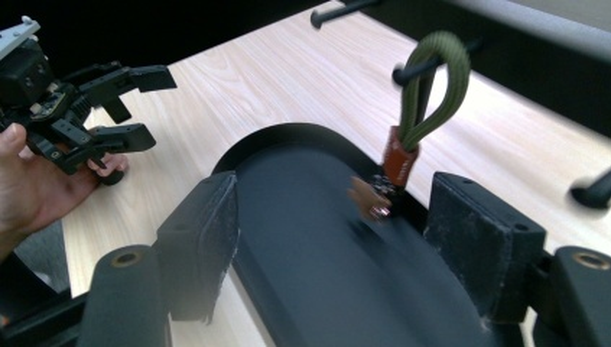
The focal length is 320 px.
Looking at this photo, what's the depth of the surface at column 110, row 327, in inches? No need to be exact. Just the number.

2

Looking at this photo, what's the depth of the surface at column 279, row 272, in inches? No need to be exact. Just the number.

10

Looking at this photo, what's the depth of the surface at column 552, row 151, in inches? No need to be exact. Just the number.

13

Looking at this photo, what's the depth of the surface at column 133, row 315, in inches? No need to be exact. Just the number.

2

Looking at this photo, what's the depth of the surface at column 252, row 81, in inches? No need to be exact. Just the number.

17

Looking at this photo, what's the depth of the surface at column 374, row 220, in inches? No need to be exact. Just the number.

11

